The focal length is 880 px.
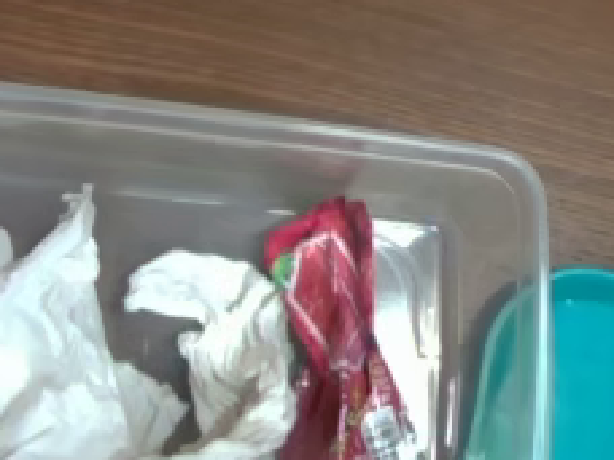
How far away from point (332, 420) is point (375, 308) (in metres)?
0.06

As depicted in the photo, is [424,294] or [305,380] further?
[424,294]

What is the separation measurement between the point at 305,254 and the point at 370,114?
0.09 meters

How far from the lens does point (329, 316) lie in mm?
361

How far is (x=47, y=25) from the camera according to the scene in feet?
1.34

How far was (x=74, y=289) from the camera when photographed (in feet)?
1.13

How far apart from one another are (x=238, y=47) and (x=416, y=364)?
0.544ft

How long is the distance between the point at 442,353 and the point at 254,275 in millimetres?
93

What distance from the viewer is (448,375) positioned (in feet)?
1.28

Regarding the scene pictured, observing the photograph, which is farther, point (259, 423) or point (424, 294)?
point (424, 294)

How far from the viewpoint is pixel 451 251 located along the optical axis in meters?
0.40

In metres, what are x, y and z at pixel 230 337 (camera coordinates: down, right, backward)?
(0.043, -0.029, -0.361)

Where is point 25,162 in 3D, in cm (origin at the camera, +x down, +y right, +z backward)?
(-2.6, -10.4, -36.0)

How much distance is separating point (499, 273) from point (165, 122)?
168 mm

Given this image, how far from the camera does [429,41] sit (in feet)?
1.38

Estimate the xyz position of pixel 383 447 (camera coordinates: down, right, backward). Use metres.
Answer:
(0.089, 0.032, -0.358)

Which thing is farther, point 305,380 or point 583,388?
point 583,388

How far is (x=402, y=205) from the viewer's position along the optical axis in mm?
375

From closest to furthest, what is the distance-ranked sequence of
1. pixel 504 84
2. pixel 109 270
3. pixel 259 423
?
pixel 259 423, pixel 109 270, pixel 504 84

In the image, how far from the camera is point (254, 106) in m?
0.41

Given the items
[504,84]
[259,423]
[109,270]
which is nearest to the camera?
[259,423]

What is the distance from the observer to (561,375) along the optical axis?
39.9 centimetres
